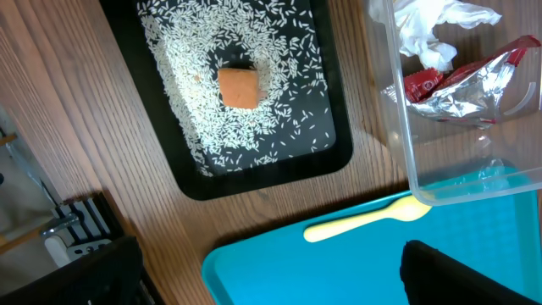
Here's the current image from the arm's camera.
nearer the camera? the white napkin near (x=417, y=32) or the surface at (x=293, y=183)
I'd say the white napkin near (x=417, y=32).
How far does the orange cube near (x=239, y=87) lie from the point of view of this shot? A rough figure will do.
It's roughly 267 mm from the lens.
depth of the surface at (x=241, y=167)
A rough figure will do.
324 mm.
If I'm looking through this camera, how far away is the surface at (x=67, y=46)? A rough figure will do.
Its depth is about 287 mm.
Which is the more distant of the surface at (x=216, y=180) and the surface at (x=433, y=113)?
I think the surface at (x=216, y=180).
